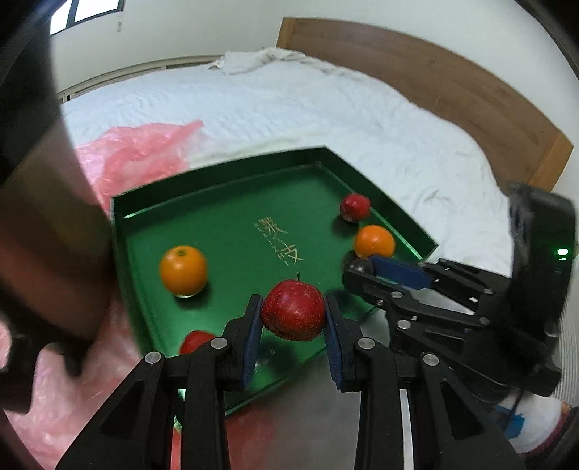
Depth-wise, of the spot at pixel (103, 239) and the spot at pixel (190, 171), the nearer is the spot at pixel (103, 239).
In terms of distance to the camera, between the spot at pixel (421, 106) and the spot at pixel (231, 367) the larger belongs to the spot at pixel (421, 106).
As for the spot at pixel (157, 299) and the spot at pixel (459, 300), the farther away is the spot at pixel (157, 299).
